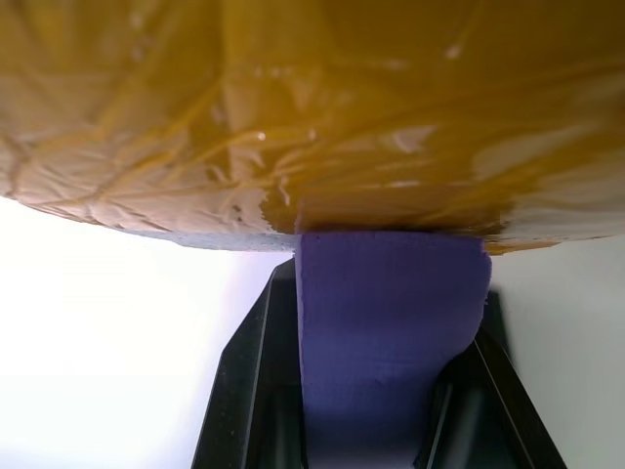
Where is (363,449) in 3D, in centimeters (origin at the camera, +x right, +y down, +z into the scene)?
(0.9, 3.7, 6.5)

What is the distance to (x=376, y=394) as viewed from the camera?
0.062 metres

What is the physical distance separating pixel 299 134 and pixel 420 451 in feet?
0.193

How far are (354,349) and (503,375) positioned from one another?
0.026 metres

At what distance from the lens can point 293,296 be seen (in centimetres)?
7.1

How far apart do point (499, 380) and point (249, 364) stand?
0.131ft

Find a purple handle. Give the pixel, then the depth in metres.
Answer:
[388, 332], 0.059 metres

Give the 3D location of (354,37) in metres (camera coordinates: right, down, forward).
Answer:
(0.004, -0.017, 0.032)

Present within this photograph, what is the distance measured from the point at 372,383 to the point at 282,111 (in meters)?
0.044

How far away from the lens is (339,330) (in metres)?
0.058

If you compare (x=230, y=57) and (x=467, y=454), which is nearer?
(x=230, y=57)

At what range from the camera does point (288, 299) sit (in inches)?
2.76

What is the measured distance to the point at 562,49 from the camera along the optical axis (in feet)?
0.104

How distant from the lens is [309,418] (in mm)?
62

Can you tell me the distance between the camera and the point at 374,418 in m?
0.063

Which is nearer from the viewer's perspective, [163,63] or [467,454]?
[163,63]

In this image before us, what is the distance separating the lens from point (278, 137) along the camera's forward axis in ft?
0.141
